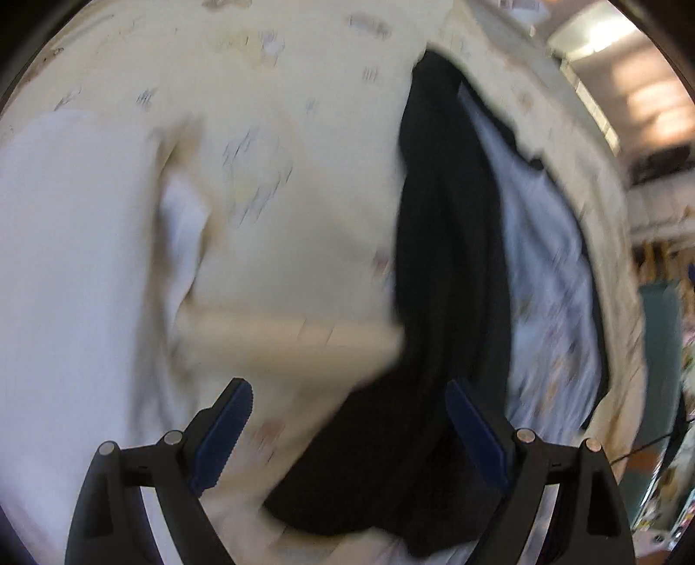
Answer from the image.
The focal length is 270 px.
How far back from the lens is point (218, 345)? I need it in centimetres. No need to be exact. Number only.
12
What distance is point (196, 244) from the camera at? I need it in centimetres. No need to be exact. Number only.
11
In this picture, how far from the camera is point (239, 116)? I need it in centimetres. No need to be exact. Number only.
13
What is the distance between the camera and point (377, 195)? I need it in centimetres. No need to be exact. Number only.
16
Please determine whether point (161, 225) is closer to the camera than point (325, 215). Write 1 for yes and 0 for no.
1
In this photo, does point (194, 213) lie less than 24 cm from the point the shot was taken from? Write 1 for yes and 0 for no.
1
